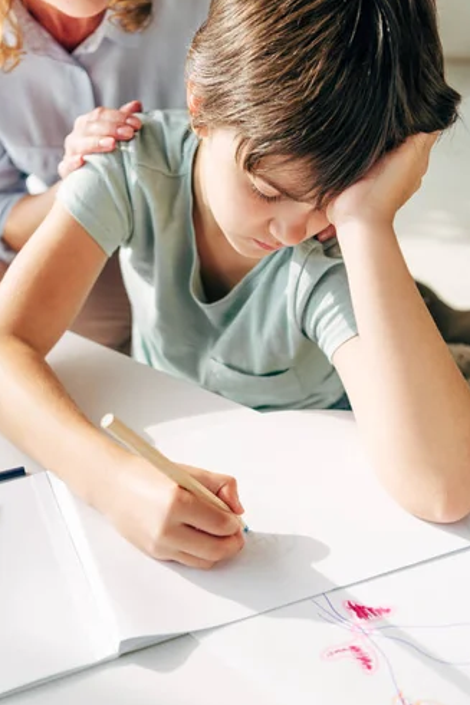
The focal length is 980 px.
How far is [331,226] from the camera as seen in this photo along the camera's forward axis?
891mm

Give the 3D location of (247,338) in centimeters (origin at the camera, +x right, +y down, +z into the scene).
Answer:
(1, -1, 100)

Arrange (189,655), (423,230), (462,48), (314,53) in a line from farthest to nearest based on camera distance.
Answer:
(462,48) → (423,230) → (314,53) → (189,655)

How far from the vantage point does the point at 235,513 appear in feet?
2.20

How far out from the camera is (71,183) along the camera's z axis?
3.10ft

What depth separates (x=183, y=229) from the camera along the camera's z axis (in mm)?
989

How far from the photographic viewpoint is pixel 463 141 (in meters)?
2.88

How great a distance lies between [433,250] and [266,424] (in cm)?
166

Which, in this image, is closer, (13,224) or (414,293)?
(414,293)

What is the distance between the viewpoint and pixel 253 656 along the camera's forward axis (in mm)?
581

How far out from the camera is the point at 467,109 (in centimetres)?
310

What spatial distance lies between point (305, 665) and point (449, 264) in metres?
1.84

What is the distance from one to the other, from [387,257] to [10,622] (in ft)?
1.31

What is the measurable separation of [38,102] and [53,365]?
485mm

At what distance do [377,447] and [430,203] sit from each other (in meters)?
1.92

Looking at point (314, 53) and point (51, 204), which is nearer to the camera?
point (314, 53)

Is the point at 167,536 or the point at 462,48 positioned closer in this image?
the point at 167,536

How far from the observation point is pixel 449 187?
2652 mm

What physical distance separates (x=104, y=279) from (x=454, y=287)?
1.11 metres

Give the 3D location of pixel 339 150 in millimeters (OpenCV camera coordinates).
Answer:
(80, -154, 747)

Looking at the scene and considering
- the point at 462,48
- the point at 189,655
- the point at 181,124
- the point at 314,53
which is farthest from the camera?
the point at 462,48

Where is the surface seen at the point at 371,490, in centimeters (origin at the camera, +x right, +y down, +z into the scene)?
(10, 10, 73)

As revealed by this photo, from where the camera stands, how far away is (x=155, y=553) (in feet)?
2.14
